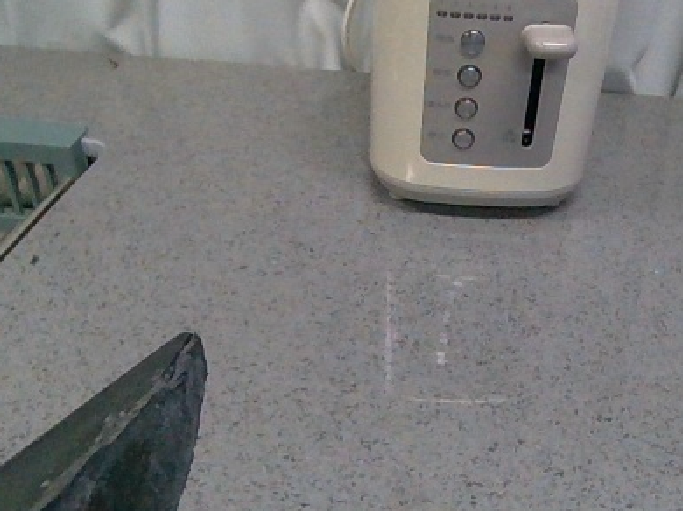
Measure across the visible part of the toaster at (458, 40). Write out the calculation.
Physical span ≈ 14.5 cm
Edges: (373, 36), (609, 48)
Span in pixels = √((609 - 373)² + (48 - 36)²) = 236 px
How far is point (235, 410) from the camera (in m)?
0.33
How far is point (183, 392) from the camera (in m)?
0.09
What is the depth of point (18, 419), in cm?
32.2
